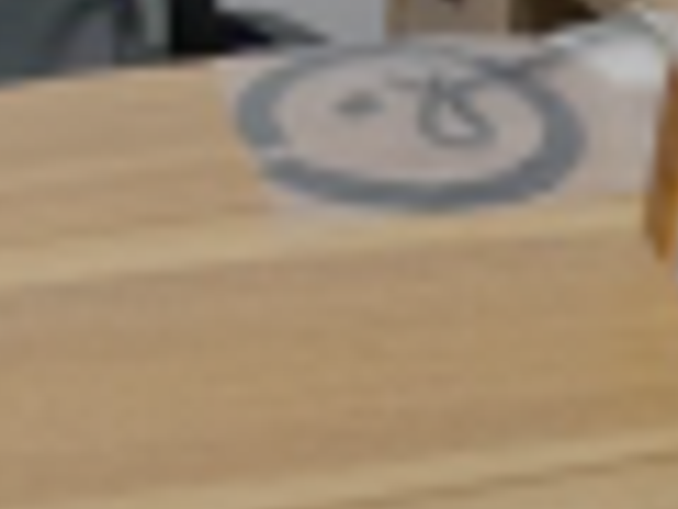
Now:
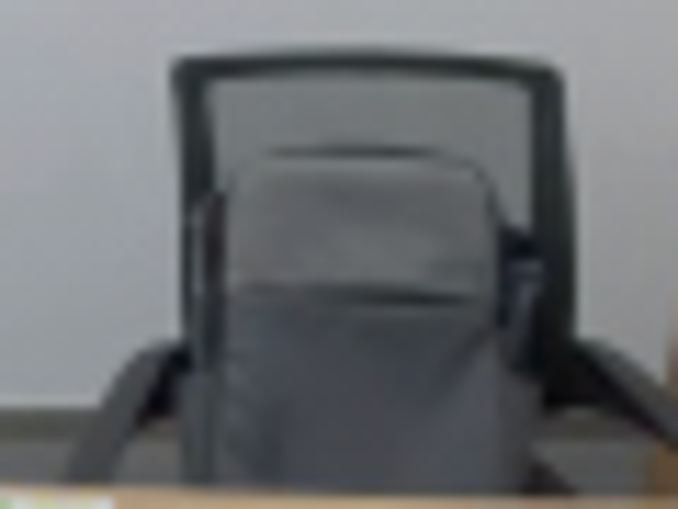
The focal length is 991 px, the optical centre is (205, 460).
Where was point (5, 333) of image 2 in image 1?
out of view
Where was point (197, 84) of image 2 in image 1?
out of view
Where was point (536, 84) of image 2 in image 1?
out of view
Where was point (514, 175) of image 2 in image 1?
out of view
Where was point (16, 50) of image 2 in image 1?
out of view
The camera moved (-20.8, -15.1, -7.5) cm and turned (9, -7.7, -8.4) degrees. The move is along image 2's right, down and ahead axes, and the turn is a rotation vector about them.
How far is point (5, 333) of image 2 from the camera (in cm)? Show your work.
Match in image 1: out of view, so can't triangulate
Depth ≈ 182.9 cm
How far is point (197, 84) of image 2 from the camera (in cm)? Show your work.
Match in image 1: out of view, so can't triangulate
Depth ≈ 99.6 cm
